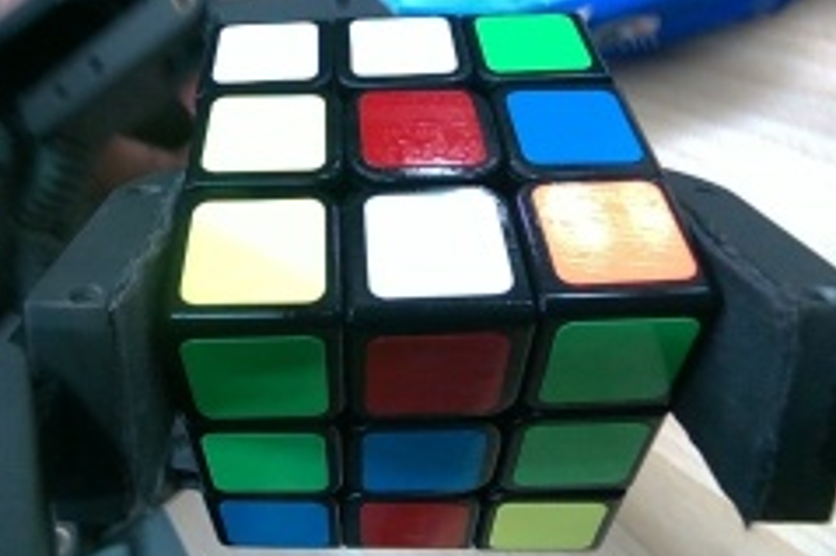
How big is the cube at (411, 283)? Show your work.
Real size ~ 5.6 cm
Edges: (166, 283), (708, 283)
Size in the image = 708 - 166 = 542 px
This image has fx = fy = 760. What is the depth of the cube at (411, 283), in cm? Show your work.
Distance = focal length * real size / size in the image = 760 * 5.6 / 542 = 7.9 cm
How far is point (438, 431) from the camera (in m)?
0.09
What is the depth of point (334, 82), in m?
0.10
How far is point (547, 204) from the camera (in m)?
0.09
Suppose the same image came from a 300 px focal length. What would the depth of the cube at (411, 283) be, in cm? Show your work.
Distance = focal length * real size / size in the image = 300 * 5.6 / 542 = 3.1 cm
